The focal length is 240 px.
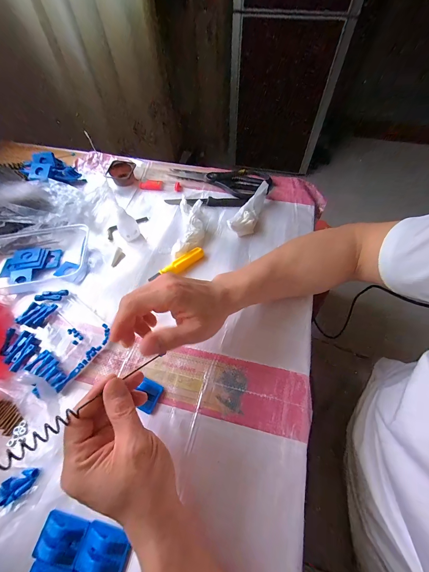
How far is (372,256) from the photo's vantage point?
0.33 metres

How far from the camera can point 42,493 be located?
250mm

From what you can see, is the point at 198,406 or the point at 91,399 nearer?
the point at 91,399

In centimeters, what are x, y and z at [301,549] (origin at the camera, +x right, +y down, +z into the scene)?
(8.4, 25.5, 22.8)

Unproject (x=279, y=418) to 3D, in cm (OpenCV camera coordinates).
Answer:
(7.8, 15.7, 28.0)

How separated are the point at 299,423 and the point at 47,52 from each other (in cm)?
122.3

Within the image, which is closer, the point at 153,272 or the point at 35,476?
the point at 35,476

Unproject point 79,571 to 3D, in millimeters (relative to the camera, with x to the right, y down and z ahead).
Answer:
(-123, 259, 214)

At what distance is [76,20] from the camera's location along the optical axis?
704 mm

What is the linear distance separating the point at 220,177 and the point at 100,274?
30.9 cm

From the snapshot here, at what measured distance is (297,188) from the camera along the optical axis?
487 mm

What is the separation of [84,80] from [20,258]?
81.0 centimetres

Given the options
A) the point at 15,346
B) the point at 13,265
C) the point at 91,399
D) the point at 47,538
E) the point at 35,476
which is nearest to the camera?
the point at 91,399

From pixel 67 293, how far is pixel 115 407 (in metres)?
0.24

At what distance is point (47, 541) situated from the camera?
0.23 meters

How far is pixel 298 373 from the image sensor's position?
11.91 inches

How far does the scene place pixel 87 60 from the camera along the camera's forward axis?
0.77m

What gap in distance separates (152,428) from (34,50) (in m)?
1.16

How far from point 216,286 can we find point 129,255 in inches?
8.15

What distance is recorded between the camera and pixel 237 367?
308mm

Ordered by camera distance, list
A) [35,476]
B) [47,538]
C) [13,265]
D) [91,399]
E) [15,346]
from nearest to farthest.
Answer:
1. [91,399]
2. [47,538]
3. [35,476]
4. [15,346]
5. [13,265]

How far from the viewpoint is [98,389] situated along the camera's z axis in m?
0.21

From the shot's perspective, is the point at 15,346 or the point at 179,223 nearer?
the point at 15,346
